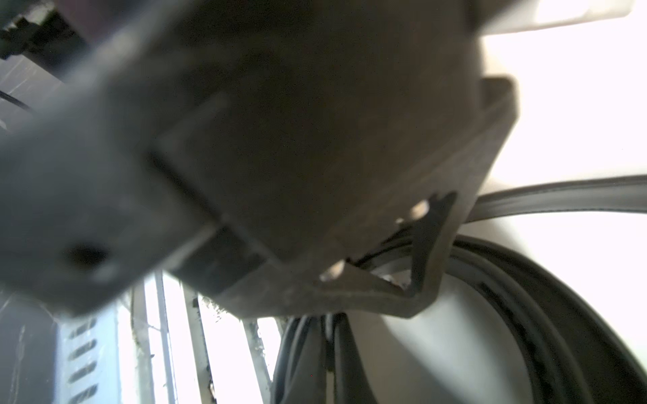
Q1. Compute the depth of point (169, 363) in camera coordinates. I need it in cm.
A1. Approximately 12.2 cm.

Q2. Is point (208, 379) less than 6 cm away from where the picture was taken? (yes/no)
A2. No.

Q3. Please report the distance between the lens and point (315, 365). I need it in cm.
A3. Approximately 6.7 cm.

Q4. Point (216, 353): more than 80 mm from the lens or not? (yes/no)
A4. Yes.

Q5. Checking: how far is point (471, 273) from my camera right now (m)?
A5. Approximately 0.109 m.

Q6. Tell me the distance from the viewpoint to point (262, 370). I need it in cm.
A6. Approximately 11.6 cm.

